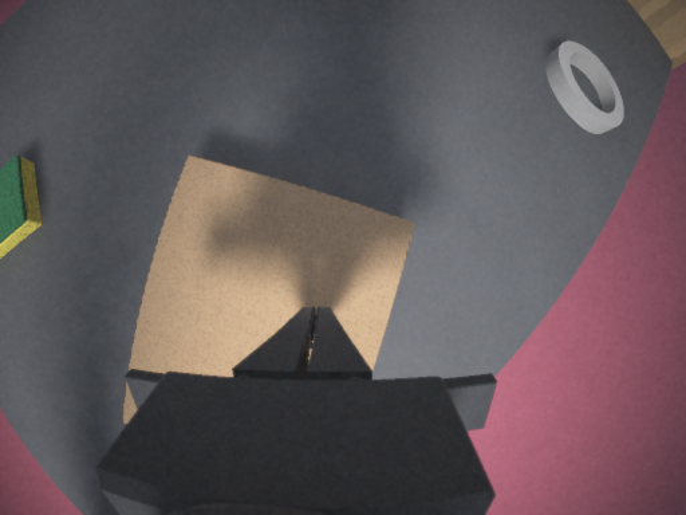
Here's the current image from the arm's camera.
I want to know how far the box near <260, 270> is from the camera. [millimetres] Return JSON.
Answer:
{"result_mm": 177}
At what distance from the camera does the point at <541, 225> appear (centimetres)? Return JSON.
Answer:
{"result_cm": 24.0}
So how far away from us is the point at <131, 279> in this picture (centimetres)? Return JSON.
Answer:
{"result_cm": 19.7}
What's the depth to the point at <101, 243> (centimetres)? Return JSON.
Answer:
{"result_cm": 19.5}
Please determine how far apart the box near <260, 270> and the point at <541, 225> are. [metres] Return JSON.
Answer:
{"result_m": 0.227}
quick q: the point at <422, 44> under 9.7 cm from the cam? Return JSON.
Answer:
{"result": false}
